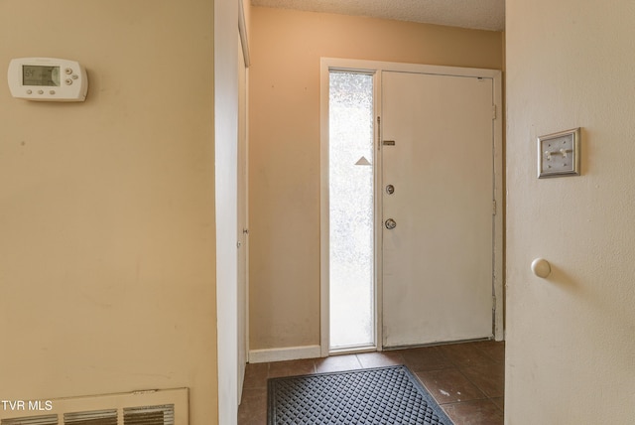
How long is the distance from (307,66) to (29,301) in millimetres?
1882

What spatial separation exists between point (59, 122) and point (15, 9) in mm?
298

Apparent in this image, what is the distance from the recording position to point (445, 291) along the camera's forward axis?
6.93ft

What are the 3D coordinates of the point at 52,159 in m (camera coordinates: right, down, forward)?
(-0.69, -0.14, 0.69)

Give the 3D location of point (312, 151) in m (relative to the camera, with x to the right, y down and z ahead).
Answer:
(-0.04, -0.44, 1.93)

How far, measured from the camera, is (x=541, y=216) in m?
0.81

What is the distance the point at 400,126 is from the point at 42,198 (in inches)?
78.3

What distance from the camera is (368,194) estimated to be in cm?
205

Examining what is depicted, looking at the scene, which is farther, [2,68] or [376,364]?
[376,364]

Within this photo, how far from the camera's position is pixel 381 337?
2008 mm

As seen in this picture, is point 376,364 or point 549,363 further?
point 376,364

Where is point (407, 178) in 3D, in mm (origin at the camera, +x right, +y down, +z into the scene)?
(689, -263, 2045)

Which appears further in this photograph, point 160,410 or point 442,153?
point 442,153

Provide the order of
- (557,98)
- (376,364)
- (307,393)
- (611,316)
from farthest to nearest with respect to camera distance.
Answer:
(376,364) → (307,393) → (557,98) → (611,316)

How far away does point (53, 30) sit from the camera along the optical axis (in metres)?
0.68

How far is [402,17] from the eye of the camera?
198 centimetres

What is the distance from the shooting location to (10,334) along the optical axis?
0.69 m

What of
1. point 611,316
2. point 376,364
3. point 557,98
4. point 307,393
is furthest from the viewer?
point 376,364

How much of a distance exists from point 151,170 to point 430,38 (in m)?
2.26

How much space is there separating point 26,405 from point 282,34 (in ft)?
7.12

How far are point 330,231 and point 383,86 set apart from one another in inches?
45.5

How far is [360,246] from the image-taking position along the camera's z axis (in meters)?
2.06

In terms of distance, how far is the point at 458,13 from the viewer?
194 cm
